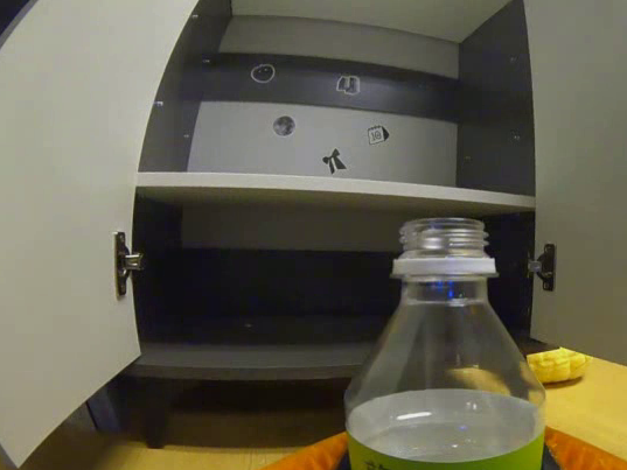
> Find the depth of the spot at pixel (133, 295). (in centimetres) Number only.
38.7
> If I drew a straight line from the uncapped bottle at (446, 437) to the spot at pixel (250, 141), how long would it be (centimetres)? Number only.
63.8
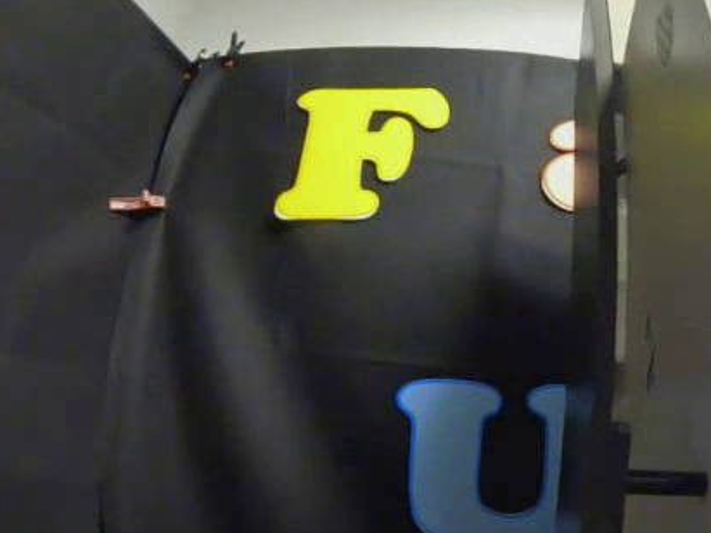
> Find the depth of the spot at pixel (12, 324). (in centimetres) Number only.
58.5
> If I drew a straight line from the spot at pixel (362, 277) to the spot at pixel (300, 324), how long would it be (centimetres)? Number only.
13.5
